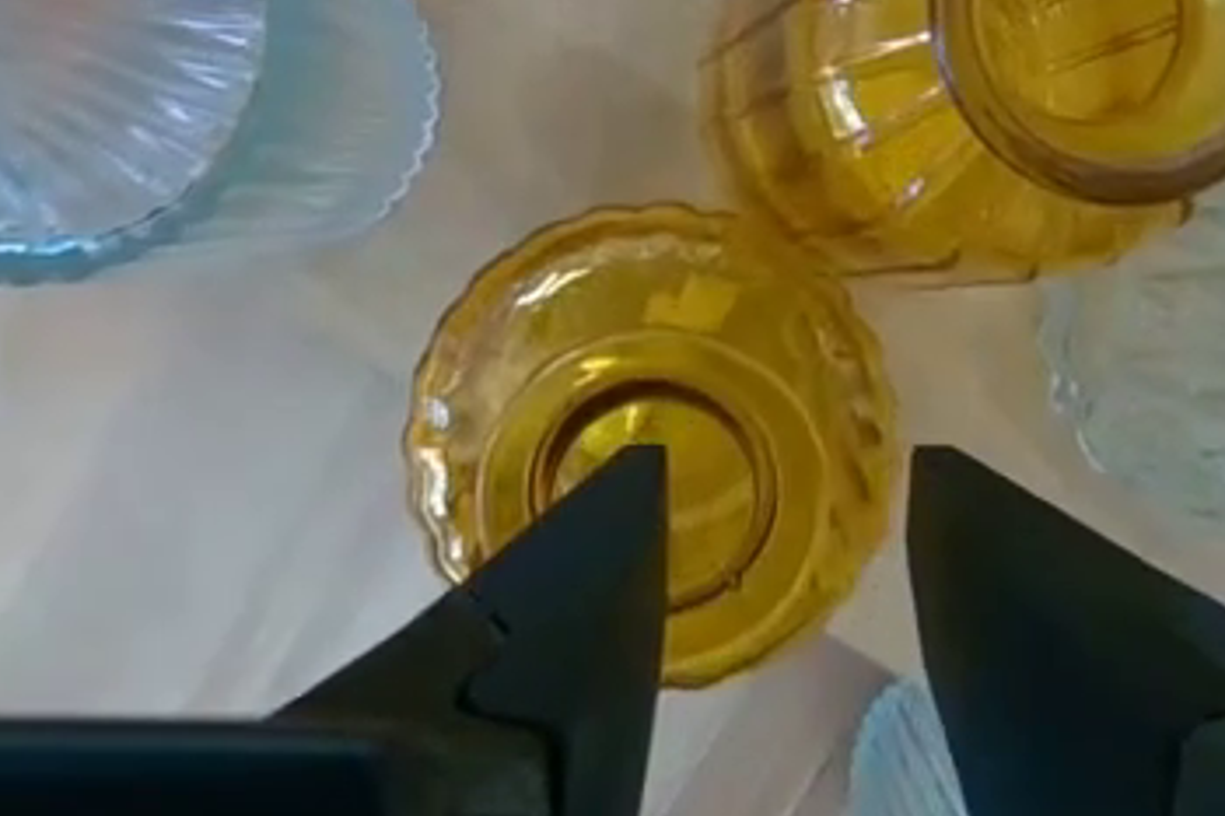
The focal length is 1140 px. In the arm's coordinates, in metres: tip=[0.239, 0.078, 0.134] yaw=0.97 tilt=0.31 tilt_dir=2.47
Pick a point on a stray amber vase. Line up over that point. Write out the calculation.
Stray amber vase: at (642, 330)
Going straight down, the gripper lands at: (794, 479)
Offset right in the picture: about -0.017 m
Offset up in the picture: about 0.015 m
Picture right, in the arm's axes = (cos(yaw), sin(yaw)) = (cos(0.97), sin(0.97)) = (0.565, 0.825)
Picture up, in the arm's axes = (-sin(yaw), cos(yaw)) = (-0.825, 0.565)
Move = offset right * picture right + offset up * picture up = -0.017 * (0.565, 0.825) + 0.015 * (-0.825, 0.565) = (-0.022, -0.006) m
Goal = tip + move = (0.239, 0.078) + (-0.022, -0.006) = (0.217, 0.072) m
Length of the move = sqrt((-0.022)^2 + (-0.006)^2) = 0.023 m
Already lined up (within 0.02 m)? 0.023 >= 0.02, so no
